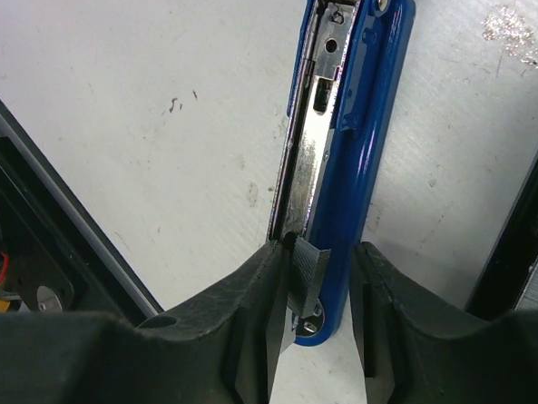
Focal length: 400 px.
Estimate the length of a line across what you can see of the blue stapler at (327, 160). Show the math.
Real size ≈ 3.5 cm
Endpoints: (284, 153), (376, 168)
Size in the image = √((376 - 284)² + (168 - 153)²) = 93 px
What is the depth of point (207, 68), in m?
0.18
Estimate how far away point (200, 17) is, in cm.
17.7
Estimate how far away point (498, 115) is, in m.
0.13
